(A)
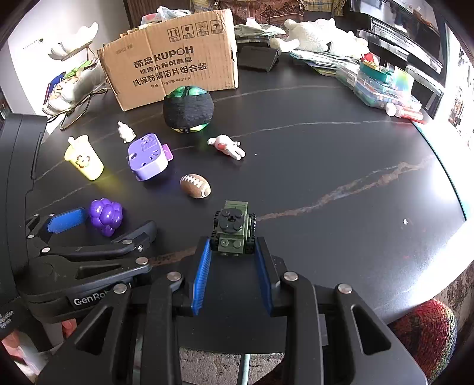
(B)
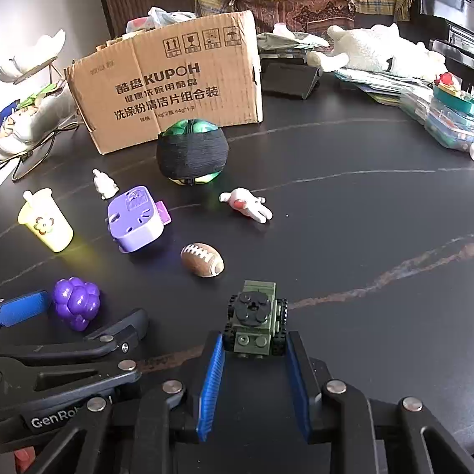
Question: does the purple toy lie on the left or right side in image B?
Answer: left

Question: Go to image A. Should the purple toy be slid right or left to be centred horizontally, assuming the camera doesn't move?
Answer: right

